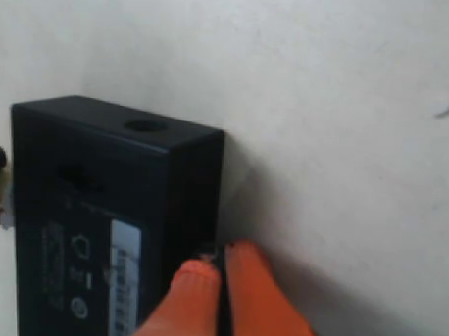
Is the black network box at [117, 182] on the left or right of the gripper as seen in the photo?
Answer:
Relative to the gripper, the black network box is on the left.
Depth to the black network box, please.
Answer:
The camera sees the black network box at a depth of 105 millimetres.
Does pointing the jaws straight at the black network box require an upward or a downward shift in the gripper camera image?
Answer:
For the fingers to point right at the black network box, the wrist-cam view says move up.
